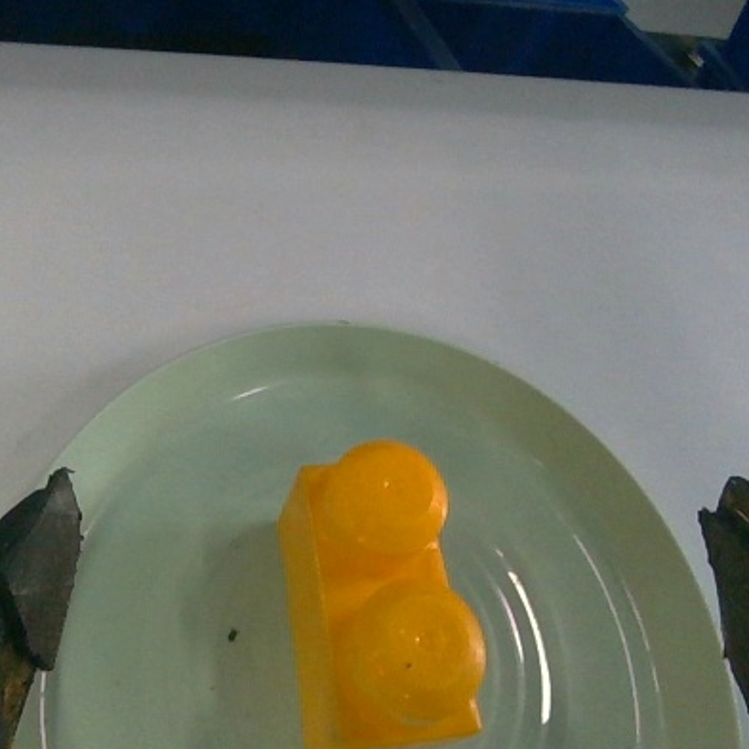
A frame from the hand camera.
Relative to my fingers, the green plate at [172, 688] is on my left.
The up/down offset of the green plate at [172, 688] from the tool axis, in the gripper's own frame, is 9.3 cm down.
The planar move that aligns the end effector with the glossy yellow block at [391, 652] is 0.4 cm to the right and 5.6 cm down.
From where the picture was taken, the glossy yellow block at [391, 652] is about 14.8 cm away.
